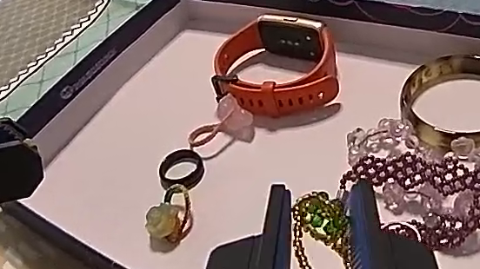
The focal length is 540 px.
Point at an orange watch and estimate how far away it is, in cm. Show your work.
Location: (301, 38)
Opposite edges: (213, 66), (336, 66)
Size in the image = 336 − 213 = 123 px
Real size ≈ 6.8 cm
Depth = focal length × real size / size in the image = 540 × 6.8 / 123 = 29.9 cm
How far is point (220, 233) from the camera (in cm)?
21.7
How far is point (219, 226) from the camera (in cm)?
22.1
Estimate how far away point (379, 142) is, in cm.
24.0
